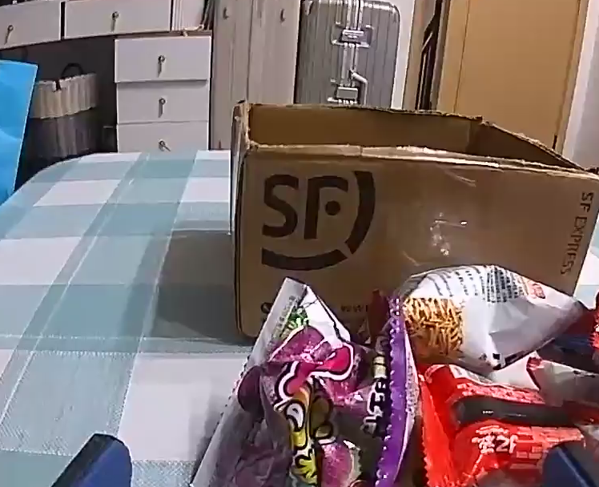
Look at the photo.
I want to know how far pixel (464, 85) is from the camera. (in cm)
226 cm from the camera.
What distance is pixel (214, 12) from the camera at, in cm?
About 167 cm from the camera.
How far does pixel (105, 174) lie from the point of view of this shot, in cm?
Roughly 55 cm from the viewpoint.
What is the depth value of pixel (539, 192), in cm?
Estimated at 24 cm.
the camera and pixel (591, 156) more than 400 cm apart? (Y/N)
N.
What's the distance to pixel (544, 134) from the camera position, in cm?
The camera is 259 cm from pixel (544, 134).
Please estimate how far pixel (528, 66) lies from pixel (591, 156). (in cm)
My estimate is 67 cm.
